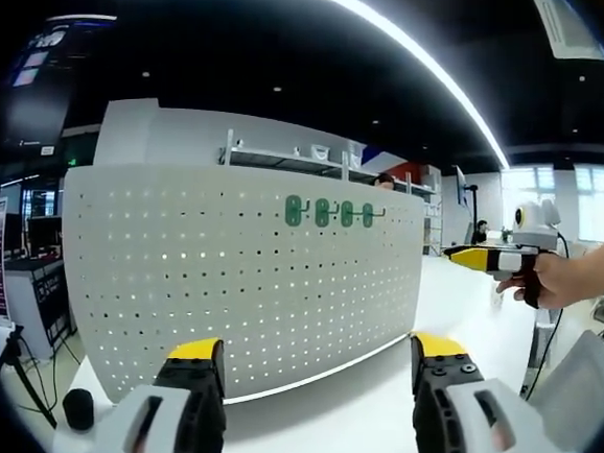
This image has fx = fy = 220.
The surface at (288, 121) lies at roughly 3062 millimeters from the camera.
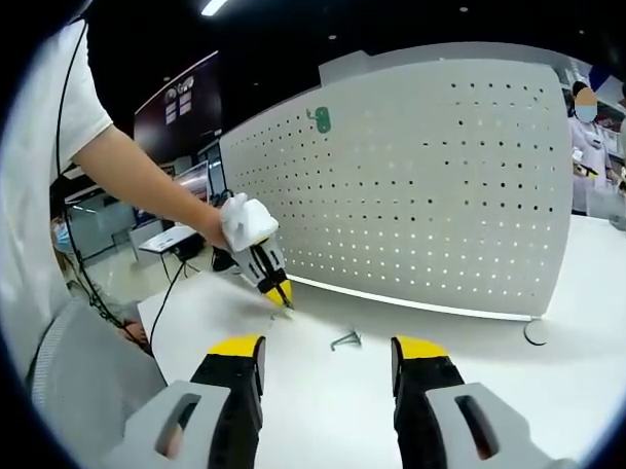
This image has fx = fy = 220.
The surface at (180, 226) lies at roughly 912 millimeters from the camera.
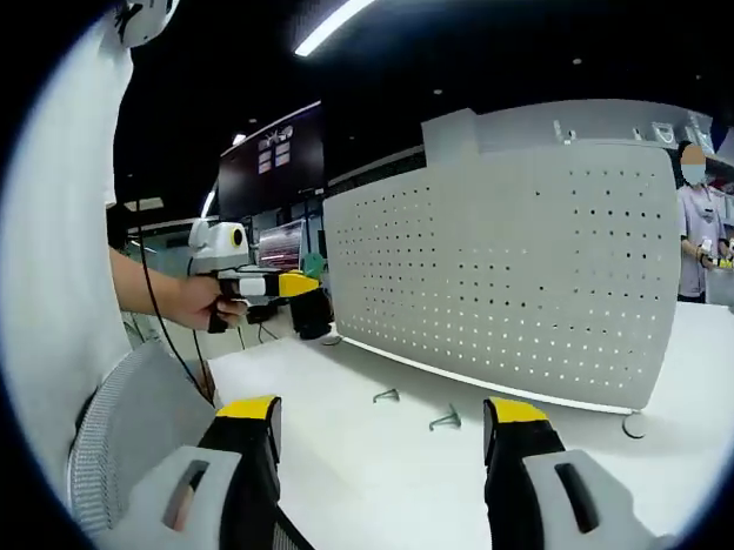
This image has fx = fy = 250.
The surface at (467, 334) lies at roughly 375 millimeters from the camera.
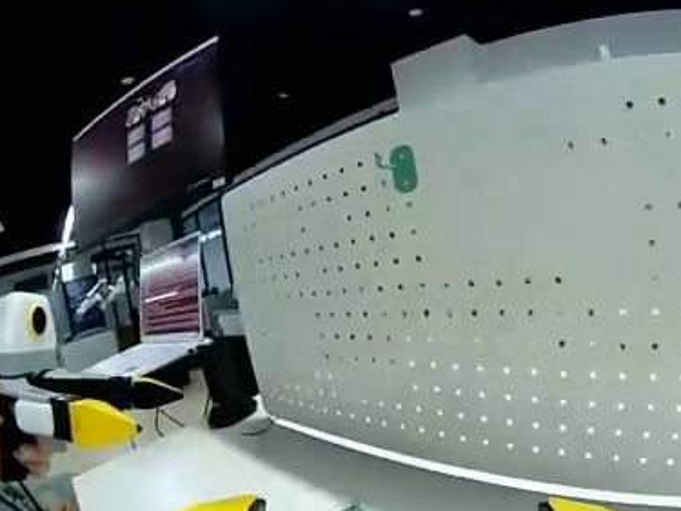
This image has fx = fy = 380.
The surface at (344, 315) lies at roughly 429 millimeters from the camera.
